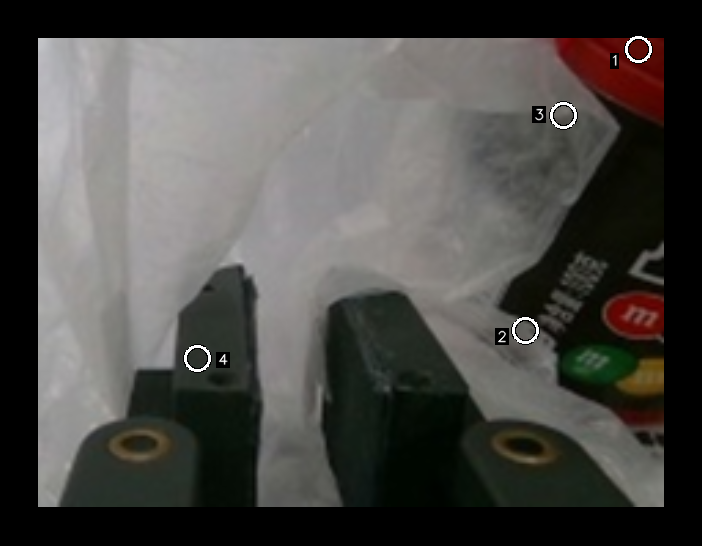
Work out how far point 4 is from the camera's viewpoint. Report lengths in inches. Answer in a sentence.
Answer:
The camera sees point 4 at a depth of 3.2 inches.
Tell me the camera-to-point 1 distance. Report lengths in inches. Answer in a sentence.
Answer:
Point 1 appears at a camera distance of 3.5 inches.
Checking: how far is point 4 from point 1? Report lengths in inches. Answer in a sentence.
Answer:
distance from point 4 to point 1 is roughly 2.3 inches
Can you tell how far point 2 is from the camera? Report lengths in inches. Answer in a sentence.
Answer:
Along the camera's viewing axis, point 2 is 4.1 inches out.
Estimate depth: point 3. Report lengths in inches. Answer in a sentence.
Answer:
Measured from the camera, point 3 is 3.4 inches away.
